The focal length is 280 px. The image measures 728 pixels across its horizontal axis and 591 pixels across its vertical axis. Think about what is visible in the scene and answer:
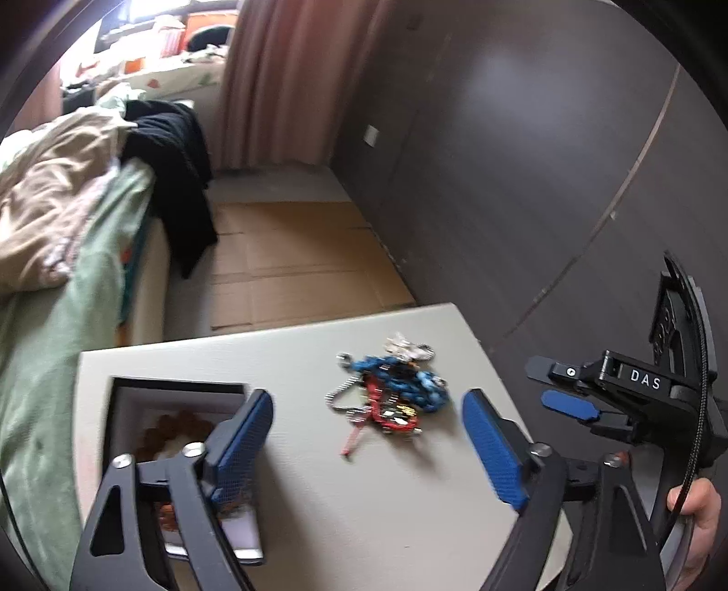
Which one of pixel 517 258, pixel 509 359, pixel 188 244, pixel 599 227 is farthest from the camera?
pixel 188 244

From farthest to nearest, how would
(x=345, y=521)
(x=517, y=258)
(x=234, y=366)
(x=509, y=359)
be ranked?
(x=509, y=359), (x=517, y=258), (x=234, y=366), (x=345, y=521)

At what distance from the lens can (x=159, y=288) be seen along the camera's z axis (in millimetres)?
551

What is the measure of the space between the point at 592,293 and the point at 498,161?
40.2cm

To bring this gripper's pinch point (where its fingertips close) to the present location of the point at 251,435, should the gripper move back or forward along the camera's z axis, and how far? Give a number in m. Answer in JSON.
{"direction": "back", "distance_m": 0.046}

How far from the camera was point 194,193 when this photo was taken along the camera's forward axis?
67.0cm

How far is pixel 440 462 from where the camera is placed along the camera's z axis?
0.219 meters

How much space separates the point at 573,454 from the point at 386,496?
58.1cm

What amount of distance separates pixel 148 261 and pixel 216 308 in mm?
301

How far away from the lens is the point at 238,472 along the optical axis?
0.233 ft

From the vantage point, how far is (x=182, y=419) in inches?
6.46

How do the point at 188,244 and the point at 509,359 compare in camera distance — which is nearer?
the point at 509,359

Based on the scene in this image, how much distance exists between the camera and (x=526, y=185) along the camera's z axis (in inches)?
20.89

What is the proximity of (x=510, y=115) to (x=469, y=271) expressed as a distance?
0.461 meters

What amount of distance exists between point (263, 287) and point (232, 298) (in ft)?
0.357

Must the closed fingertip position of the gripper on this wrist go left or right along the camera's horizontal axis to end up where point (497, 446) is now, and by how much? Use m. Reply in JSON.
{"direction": "right", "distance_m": 0.043}

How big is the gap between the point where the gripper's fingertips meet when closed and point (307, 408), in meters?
0.112

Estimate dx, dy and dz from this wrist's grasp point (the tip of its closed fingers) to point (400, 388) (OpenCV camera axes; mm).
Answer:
(30, 28, 107)

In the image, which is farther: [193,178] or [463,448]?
[193,178]

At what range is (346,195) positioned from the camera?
1.383 m

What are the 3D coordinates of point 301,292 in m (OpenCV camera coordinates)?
(-0.209, -0.074, 0.886)

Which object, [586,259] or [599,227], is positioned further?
[586,259]

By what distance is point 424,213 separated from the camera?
88.7 cm

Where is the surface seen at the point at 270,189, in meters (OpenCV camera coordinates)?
(-0.481, -0.631, 1.240)

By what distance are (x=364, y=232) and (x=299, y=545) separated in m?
1.169

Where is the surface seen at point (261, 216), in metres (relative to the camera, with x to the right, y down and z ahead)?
(-0.446, -0.425, 1.087)

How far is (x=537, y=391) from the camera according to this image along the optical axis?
22.63 inches
